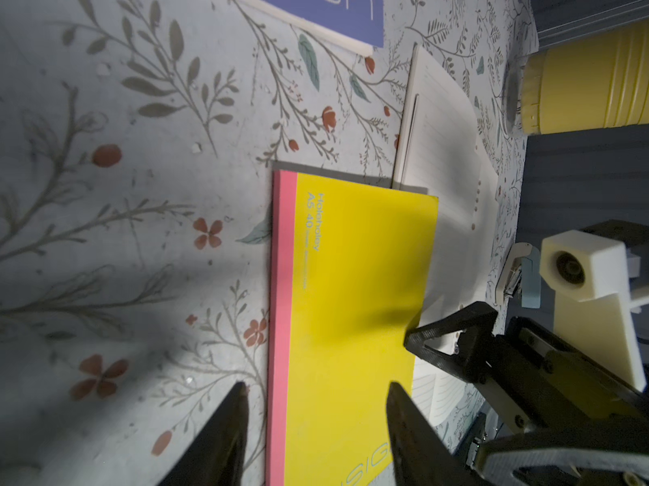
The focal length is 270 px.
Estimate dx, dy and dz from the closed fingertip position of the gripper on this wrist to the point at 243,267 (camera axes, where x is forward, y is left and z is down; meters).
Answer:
(0.024, 0.033, -0.040)

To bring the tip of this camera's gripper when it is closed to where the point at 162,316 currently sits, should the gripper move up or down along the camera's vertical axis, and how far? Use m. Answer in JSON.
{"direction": "up", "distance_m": 0.026}

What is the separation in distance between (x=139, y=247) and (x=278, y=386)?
0.295 feet

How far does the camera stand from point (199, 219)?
0.103 m

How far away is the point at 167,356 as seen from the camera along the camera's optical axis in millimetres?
99

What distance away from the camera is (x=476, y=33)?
307 millimetres

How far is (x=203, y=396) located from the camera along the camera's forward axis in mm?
111

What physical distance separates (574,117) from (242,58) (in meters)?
0.471

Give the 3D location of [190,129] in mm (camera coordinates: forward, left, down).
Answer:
(97, 49, -38)

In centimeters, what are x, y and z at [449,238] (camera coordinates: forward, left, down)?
(28.0, -12.6, -0.4)

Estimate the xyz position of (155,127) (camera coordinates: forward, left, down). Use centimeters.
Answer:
(8.8, 5.6, -3.6)

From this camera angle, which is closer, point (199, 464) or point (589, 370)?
point (199, 464)

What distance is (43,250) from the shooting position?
7.2 centimetres

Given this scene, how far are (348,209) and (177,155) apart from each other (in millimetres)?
89

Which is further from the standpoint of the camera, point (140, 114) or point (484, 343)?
point (484, 343)

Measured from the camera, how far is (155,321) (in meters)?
0.095

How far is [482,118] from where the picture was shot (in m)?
0.354

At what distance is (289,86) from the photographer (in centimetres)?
12.7

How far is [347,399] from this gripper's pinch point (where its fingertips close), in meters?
0.095

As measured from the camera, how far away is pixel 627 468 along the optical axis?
0.388 ft

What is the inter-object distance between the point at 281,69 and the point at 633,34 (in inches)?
18.02

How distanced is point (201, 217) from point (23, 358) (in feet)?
0.199

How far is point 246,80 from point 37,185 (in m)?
0.077

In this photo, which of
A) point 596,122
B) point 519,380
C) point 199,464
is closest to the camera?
point 199,464

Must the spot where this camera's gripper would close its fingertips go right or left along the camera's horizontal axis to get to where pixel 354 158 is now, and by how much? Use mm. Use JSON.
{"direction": "right", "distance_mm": 21}

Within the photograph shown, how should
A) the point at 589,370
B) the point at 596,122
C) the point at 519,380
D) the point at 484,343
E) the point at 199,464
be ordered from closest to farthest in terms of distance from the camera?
the point at 199,464, the point at 589,370, the point at 519,380, the point at 484,343, the point at 596,122

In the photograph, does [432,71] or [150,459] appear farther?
[432,71]
